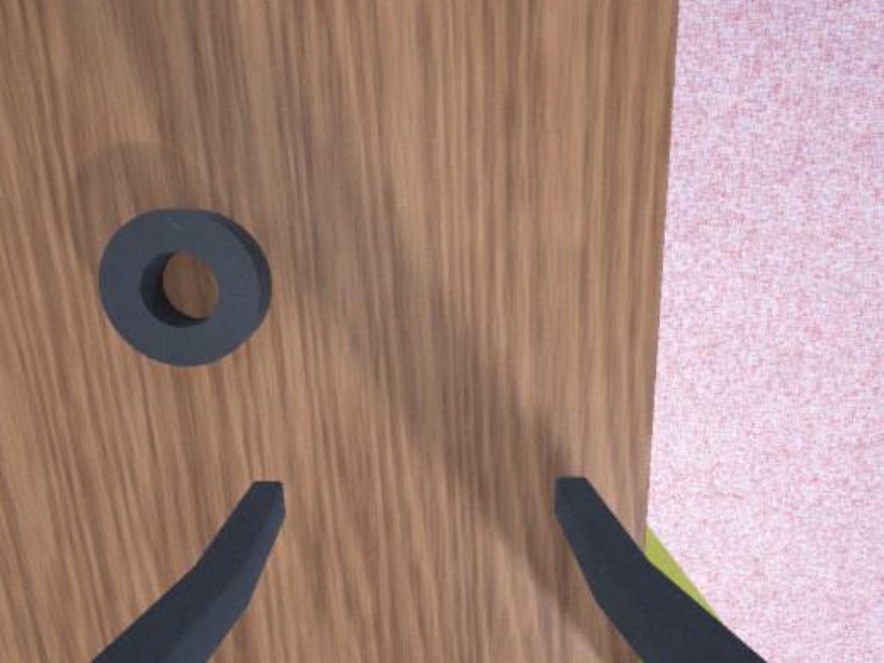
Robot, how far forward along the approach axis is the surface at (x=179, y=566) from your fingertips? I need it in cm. 10.7
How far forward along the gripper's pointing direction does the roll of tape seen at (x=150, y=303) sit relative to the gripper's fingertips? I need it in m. 0.093
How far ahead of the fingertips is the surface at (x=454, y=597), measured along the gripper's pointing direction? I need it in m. 0.110
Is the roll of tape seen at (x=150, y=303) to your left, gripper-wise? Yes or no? yes
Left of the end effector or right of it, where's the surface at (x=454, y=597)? right
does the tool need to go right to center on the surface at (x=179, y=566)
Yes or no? no
